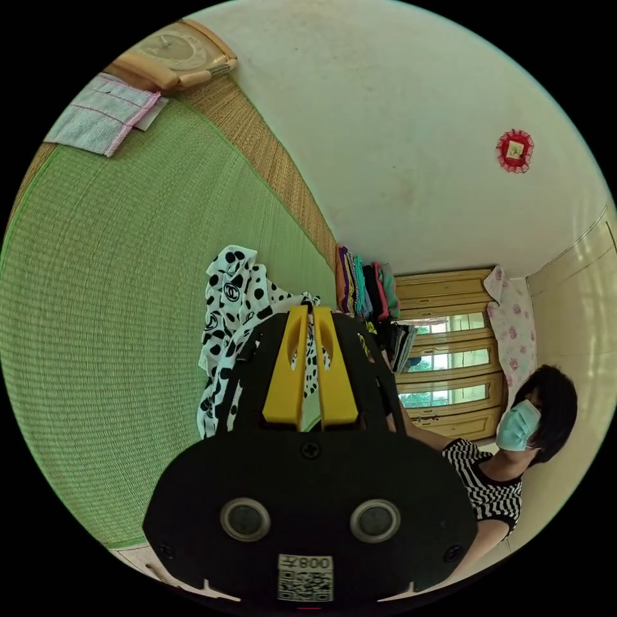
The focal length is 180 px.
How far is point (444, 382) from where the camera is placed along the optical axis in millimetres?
1476

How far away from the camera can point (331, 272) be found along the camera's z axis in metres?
1.04

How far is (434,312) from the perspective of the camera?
1591 millimetres

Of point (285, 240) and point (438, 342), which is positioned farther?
point (438, 342)

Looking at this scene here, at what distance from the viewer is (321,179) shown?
0.69 metres

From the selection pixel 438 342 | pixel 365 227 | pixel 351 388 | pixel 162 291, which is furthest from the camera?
pixel 438 342

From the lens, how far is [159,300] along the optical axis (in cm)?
20.1

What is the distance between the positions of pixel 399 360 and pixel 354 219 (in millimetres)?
1126

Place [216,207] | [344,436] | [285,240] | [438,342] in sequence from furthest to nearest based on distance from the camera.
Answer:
[438,342] → [285,240] → [216,207] → [344,436]

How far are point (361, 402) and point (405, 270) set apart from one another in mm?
1918

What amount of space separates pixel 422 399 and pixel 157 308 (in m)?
2.12

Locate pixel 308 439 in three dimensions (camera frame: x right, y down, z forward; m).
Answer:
(-0.001, 0.040, 0.050)

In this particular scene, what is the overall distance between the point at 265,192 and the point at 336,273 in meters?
0.75

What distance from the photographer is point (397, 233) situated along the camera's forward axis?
3.533 ft

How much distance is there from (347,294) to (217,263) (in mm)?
881

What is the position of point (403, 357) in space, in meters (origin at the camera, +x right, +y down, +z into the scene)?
(0.764, 0.351, 1.366)

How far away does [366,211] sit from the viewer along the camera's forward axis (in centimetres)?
89.2

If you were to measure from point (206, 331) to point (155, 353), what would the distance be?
0.10 metres

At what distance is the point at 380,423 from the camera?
2.29 inches

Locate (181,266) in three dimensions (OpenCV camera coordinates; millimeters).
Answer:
(-204, -76, 235)

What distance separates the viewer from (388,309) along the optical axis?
55.58 inches

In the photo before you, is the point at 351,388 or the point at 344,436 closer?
the point at 344,436

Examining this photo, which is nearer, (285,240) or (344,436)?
(344,436)
